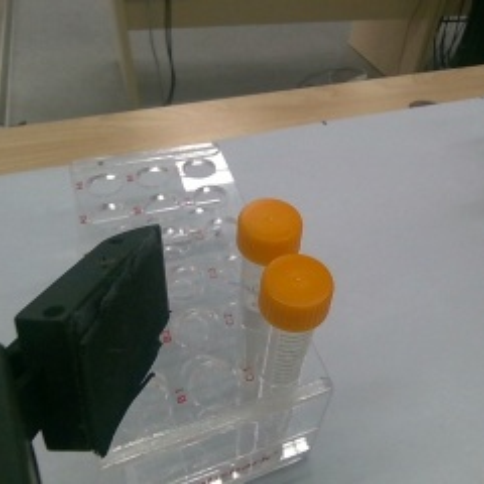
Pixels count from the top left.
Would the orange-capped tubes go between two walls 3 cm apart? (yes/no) yes
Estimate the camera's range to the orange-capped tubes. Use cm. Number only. 12.0
